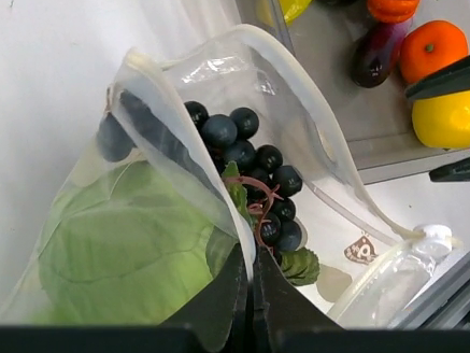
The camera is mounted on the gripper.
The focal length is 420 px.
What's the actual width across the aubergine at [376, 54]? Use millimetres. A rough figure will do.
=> 46mm.
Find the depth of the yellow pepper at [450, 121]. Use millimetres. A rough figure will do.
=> 449mm.
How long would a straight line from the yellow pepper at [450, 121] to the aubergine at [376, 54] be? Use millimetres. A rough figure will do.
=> 107mm.
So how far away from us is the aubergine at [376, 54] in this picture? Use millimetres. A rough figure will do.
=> 443mm.
